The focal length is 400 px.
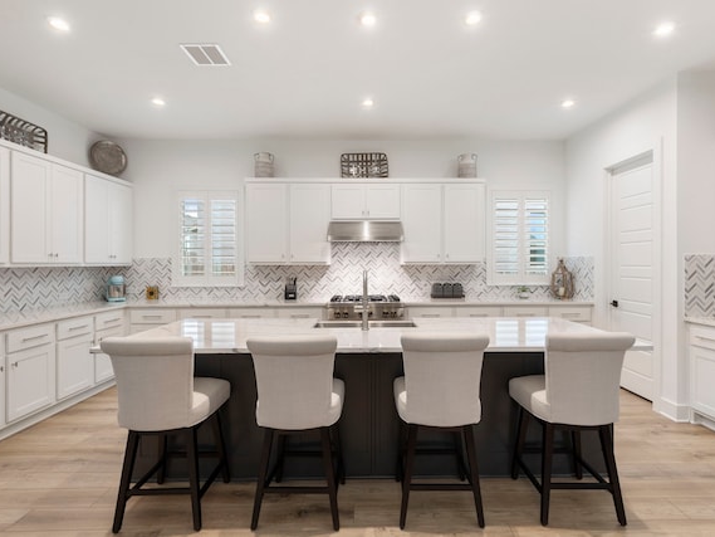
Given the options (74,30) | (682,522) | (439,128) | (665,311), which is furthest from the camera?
(439,128)

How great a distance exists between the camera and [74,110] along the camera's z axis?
4416mm

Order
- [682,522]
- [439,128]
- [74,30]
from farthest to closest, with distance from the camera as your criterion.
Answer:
[439,128], [74,30], [682,522]

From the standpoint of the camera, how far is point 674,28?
2811mm

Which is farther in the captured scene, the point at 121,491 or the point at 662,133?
the point at 662,133

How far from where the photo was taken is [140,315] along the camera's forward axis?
4894 mm

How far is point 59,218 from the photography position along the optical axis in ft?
13.7

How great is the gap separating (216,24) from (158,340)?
222 cm

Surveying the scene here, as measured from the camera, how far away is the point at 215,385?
2360 mm

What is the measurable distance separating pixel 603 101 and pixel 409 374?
3.84 metres

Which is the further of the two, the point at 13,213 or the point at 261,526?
the point at 13,213

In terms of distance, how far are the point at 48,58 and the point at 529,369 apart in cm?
435

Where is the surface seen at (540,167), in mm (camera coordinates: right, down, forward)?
(2538, -1388, 5476)

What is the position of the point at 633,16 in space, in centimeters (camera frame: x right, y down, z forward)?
(189, -171, 268)

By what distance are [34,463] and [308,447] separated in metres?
2.02

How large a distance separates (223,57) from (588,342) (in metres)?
3.29

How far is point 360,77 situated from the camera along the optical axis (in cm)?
359

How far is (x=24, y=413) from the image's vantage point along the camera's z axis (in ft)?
11.3

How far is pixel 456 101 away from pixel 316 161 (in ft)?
6.84

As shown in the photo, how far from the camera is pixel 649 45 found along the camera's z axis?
3.04 m

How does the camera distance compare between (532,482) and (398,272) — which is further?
(398,272)

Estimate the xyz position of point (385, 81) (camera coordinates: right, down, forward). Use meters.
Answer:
(0.26, -1.71, 3.66)

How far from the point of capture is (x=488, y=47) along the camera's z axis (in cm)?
308
